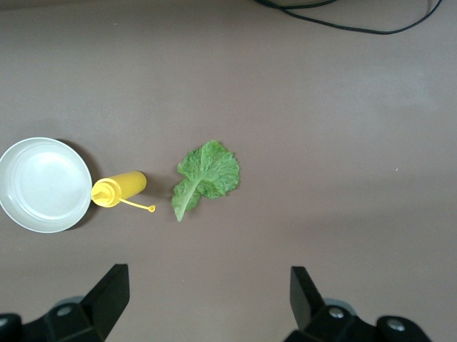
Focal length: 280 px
Is the pixel column number of the yellow squeeze bottle at 111,190 lower than that of the image's centre column?
=> Yes.
To wedge a folded napkin into the gap between the yellow squeeze bottle at 111,190 and the leaf, which side of the leaf should it go against, from the camera's view: left or right?
=> Left.
